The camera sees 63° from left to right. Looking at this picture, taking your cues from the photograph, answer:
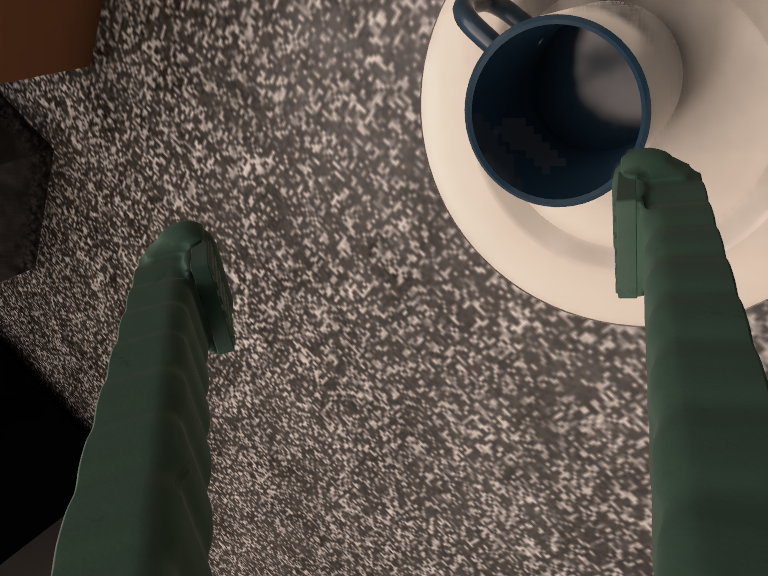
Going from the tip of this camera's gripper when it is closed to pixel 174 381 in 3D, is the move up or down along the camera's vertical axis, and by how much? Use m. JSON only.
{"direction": "down", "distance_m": 0.039}

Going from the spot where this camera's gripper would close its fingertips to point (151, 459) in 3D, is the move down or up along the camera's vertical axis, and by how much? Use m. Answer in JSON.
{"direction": "down", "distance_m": 0.049}

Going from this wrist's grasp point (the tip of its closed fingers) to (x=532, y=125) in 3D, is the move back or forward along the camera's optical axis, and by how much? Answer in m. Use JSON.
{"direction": "forward", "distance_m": 0.140}

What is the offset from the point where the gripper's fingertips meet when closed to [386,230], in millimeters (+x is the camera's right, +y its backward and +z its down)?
(-9, -272, -28)

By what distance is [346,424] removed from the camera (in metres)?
0.644

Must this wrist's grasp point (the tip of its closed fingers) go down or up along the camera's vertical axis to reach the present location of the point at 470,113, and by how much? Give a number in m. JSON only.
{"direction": "up", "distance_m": 0.070}

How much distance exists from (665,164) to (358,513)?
59.3 cm

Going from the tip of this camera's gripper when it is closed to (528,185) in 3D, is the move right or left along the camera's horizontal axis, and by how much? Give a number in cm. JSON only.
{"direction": "right", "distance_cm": 6.5}

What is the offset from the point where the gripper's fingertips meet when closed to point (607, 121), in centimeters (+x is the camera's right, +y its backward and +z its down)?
(12.0, -13.4, -7.8)

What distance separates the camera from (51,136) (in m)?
0.707

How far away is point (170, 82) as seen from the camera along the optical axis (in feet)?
1.855

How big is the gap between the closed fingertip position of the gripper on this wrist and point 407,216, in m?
0.258

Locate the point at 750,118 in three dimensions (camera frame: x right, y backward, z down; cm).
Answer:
(19.4, -33.2, -9.0)

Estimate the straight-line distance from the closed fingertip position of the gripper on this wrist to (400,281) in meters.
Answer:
0.288

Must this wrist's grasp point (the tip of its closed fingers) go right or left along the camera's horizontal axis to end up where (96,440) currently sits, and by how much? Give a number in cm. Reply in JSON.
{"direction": "left", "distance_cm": 6.5}

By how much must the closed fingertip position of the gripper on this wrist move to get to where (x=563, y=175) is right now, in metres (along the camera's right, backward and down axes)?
(0.088, -0.111, -0.043)

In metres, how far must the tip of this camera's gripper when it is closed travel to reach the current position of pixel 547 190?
0.124

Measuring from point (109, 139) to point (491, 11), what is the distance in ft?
1.508

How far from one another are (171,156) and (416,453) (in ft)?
1.222

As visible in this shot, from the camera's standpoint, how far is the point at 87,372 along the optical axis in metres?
0.927
